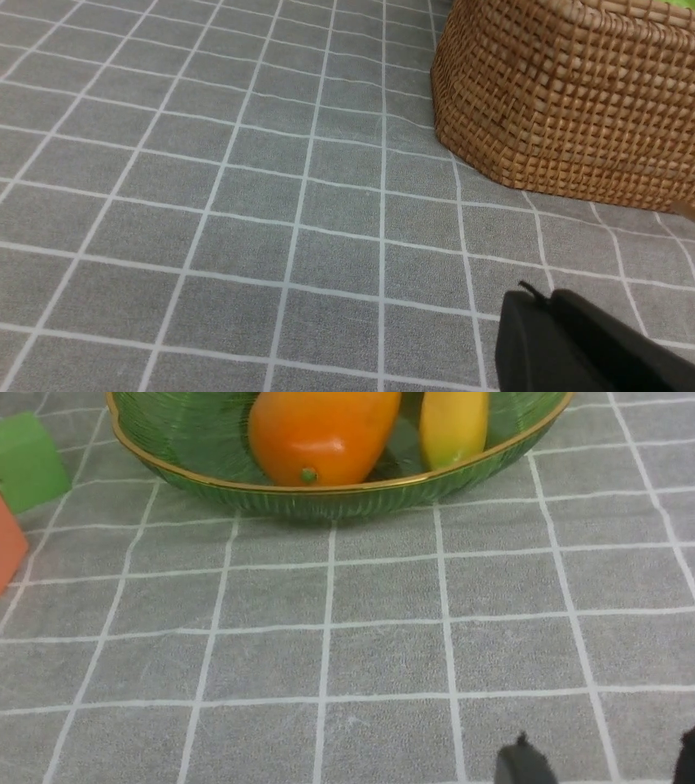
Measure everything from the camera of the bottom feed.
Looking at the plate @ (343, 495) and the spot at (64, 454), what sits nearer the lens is the plate @ (343, 495).
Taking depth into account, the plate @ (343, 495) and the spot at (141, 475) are 145 millimetres apart.
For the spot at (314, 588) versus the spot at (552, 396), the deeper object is the spot at (552, 396).
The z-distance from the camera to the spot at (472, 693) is 284 millimetres.
